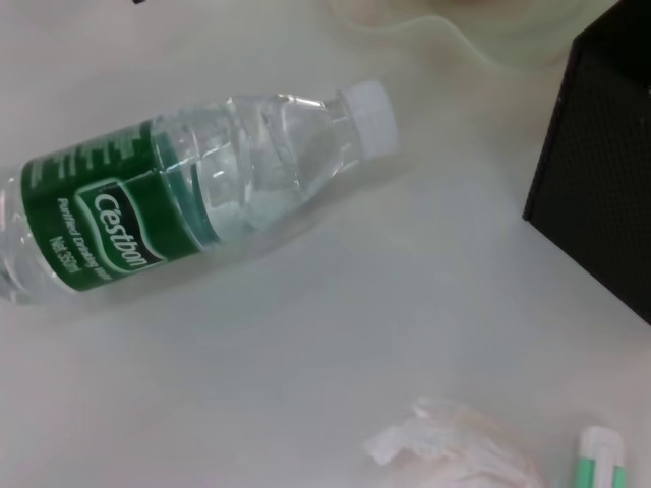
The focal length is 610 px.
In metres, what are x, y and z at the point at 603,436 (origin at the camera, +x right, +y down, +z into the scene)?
(0.099, 0.070, 0.228)

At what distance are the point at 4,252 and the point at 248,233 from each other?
0.096 m

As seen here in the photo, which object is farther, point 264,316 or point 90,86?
point 90,86

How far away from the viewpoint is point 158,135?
248 millimetres

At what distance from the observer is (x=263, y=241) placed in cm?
28.3

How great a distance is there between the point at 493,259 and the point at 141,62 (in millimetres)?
219

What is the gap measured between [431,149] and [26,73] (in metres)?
0.234

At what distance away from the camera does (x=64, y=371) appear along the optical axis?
0.891ft

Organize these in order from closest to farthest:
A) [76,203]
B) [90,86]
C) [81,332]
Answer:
[76,203] < [81,332] < [90,86]

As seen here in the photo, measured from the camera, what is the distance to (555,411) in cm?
23.4

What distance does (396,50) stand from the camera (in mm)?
319

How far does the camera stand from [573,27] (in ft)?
1.009

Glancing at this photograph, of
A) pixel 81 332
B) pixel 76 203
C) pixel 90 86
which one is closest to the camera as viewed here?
pixel 76 203

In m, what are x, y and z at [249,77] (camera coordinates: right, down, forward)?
(-0.044, -0.089, 0.326)

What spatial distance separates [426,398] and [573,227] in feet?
0.290

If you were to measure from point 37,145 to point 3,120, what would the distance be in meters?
0.030

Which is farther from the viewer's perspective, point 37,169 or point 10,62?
point 10,62

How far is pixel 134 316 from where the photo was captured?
0.277m

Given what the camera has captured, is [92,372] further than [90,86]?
No

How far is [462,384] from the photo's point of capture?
0.243 meters

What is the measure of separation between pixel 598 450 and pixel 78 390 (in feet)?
0.689

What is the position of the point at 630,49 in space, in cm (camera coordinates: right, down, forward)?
(8.0, -5.3, 16.8)

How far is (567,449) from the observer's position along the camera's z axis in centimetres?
22.8
